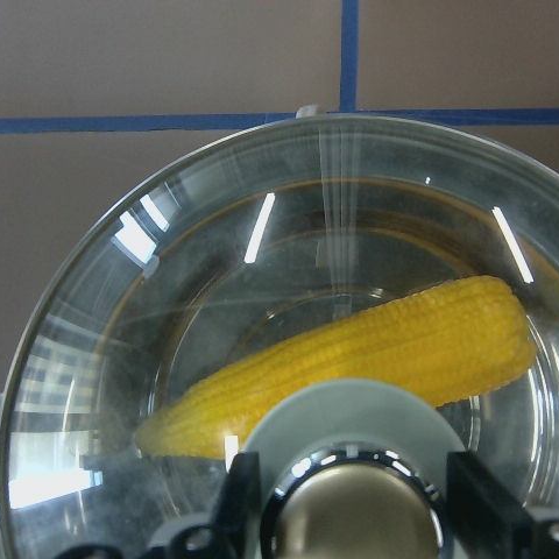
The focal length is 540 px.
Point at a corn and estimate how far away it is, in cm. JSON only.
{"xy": [450, 342], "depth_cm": 22.0}
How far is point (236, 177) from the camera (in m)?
0.206
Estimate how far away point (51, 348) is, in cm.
20.0
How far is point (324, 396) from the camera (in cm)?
16.2
